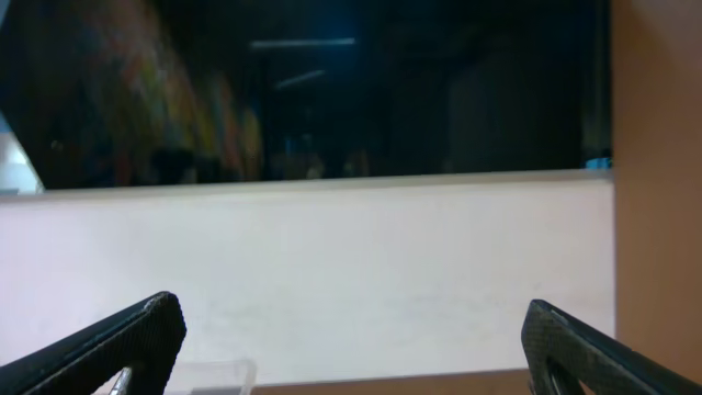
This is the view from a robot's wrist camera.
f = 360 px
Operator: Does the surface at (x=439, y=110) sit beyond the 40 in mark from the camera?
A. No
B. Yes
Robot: A. No
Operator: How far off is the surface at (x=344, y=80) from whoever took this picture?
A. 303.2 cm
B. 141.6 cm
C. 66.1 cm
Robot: C. 66.1 cm
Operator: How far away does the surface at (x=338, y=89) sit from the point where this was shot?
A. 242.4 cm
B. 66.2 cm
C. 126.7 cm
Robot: B. 66.2 cm
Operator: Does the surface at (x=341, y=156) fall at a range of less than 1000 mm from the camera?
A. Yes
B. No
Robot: A. Yes
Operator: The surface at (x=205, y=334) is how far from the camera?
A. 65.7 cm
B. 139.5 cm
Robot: A. 65.7 cm
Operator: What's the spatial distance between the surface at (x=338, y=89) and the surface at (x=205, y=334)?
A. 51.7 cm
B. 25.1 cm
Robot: A. 51.7 cm
